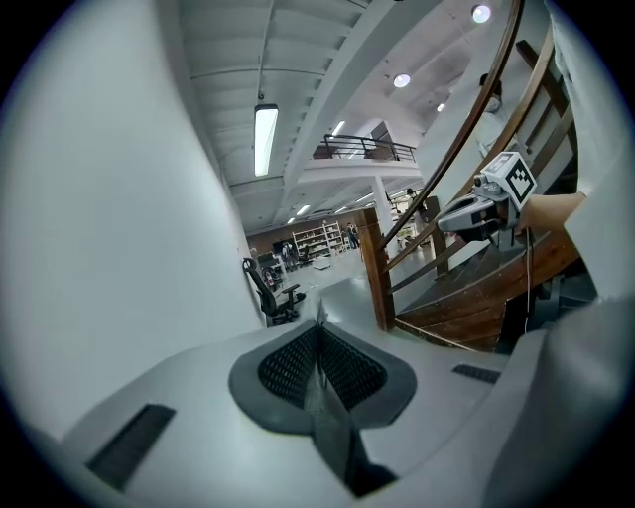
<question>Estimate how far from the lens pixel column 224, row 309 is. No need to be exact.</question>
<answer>73 cm</answer>
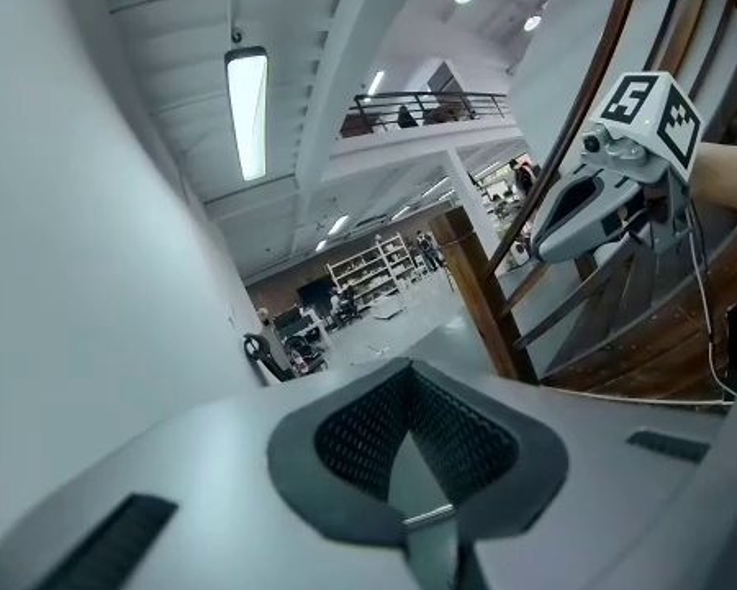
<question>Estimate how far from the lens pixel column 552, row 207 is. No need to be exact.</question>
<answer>19 cm</answer>
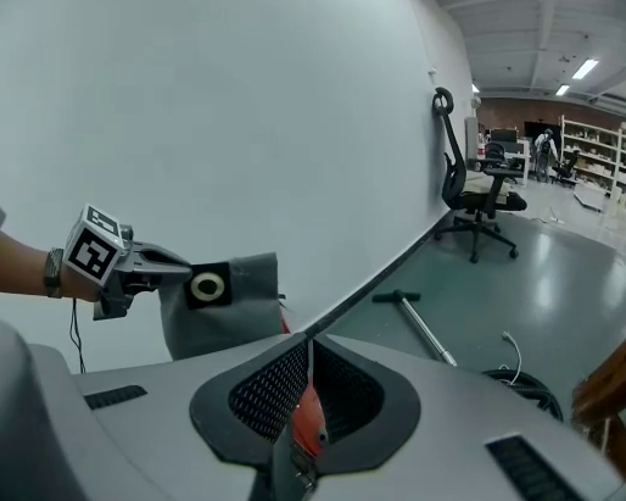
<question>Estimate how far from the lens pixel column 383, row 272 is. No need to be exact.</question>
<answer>108 cm</answer>
